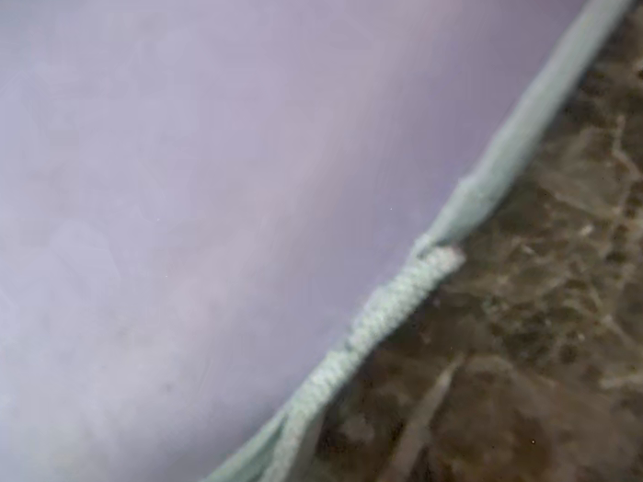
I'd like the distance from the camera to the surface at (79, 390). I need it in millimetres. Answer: about 81 millimetres
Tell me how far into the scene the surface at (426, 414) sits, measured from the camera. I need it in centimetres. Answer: about 10.2 centimetres
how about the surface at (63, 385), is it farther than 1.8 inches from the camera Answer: yep
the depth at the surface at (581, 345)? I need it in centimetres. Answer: about 9.8 centimetres
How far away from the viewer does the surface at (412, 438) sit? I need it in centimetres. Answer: about 10.3 centimetres
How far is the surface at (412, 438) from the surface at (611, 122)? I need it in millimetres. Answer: about 54 millimetres
